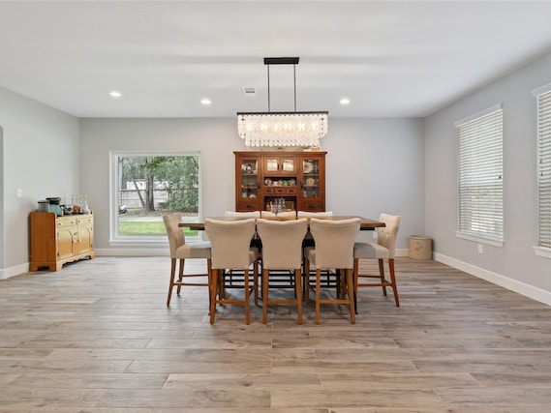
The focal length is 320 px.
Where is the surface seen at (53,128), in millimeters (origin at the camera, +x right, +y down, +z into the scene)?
(-3557, -1258, 5228)

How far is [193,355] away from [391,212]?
4.58m

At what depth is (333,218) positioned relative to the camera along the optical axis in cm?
379

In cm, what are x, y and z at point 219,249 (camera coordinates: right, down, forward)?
(-48, 37, 280)

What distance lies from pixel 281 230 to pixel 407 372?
1.32 meters

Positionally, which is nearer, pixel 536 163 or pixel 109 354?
pixel 109 354

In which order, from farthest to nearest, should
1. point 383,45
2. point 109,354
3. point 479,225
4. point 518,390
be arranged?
point 479,225, point 383,45, point 109,354, point 518,390

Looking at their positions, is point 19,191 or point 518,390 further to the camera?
point 19,191

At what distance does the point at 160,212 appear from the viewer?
611 centimetres

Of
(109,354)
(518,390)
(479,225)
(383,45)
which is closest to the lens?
(518,390)

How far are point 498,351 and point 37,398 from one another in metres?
2.83

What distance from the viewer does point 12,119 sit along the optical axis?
14.4ft

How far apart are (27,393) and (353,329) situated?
2149 millimetres

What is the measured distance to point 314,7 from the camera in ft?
7.83

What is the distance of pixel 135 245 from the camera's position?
19.4ft

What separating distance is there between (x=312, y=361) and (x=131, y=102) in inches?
174

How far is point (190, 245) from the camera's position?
3.35 meters

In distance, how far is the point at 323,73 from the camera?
3.65 metres

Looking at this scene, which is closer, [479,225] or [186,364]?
[186,364]

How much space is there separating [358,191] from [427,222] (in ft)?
4.39

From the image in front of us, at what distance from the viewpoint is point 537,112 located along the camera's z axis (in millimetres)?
3268

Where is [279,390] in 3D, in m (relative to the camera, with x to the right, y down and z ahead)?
(0.02, 1.02, 1.80)

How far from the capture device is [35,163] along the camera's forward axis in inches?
190
